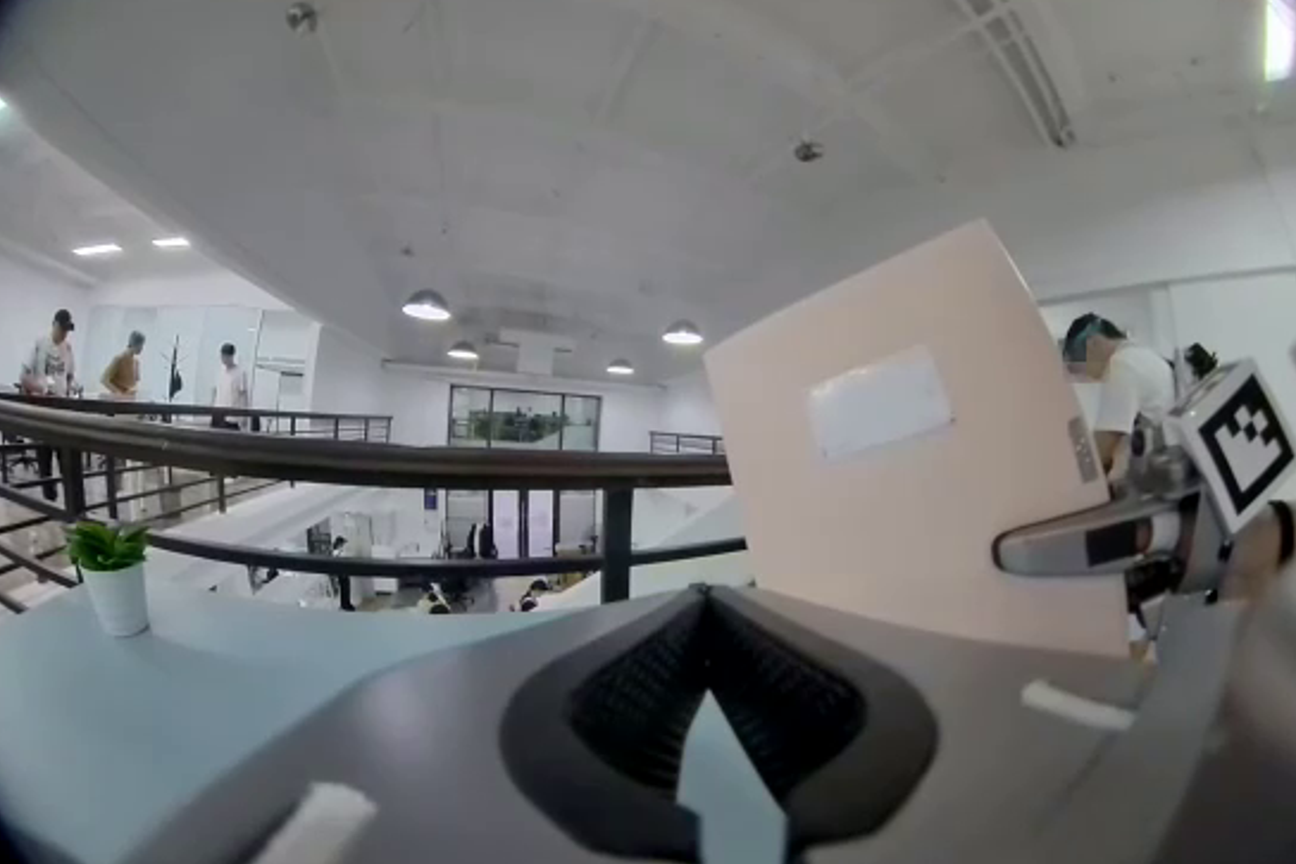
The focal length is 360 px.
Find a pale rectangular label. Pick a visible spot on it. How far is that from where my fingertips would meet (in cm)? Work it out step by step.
Where the fingertips would meet: at (717, 578), depth ≈ 11.0 cm
Pale rectangular label: at (877, 405), depth ≈ 22.6 cm
Ahead = object depth − fingertip depth = 22.6 − 11.0 = 11.6 cm
Right of the fingertips ≈ 11.6 cm
Down from the fingertips ≈ -5.9 cm
Straight-line distance = √(ahead² + right² + down²) = √(11.6² + 11.6² + (-5.9)²) = 17.4 cm
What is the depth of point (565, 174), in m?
2.917
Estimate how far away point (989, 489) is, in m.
0.181
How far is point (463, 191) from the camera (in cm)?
290.7
